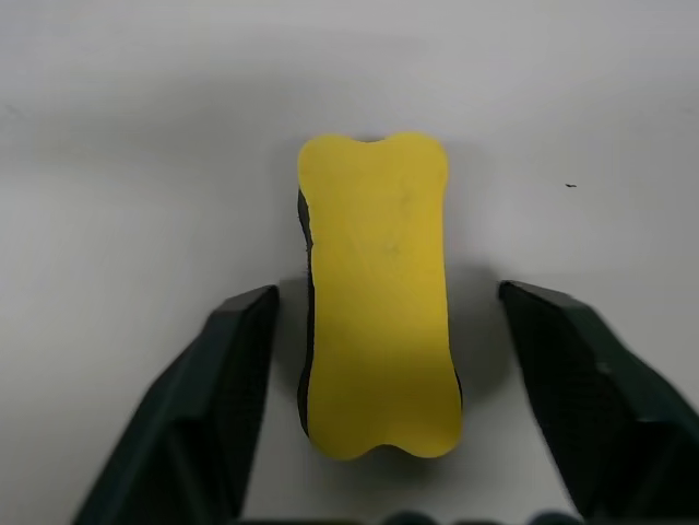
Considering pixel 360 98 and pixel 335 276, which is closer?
pixel 335 276

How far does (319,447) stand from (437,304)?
0.123 ft

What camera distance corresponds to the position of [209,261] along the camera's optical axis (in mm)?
113

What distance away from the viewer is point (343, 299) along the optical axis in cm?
8.8

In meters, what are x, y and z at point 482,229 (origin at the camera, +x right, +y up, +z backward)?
(0.037, 0.009, -0.116)

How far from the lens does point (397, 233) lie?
98mm

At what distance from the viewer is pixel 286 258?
114 millimetres

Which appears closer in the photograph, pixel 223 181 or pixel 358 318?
pixel 358 318

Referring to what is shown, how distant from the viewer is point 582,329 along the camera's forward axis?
0.237 feet

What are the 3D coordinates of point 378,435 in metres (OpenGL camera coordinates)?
(0.007, -0.034, -0.085)

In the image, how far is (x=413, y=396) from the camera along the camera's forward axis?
0.086 meters

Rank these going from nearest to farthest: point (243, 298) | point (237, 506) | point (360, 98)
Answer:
point (237, 506)
point (243, 298)
point (360, 98)

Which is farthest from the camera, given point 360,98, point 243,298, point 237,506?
point 360,98

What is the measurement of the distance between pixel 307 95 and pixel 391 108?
0.024 meters

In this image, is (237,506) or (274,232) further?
(274,232)

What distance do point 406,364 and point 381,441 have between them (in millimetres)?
16

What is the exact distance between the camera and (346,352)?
86 millimetres

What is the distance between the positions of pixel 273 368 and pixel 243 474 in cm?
3.5

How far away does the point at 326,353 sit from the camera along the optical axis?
86mm

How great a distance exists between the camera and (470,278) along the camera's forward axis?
4.47 inches

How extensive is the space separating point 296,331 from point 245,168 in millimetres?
46

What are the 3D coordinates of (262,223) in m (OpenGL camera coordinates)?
(-0.022, 0.010, -0.115)
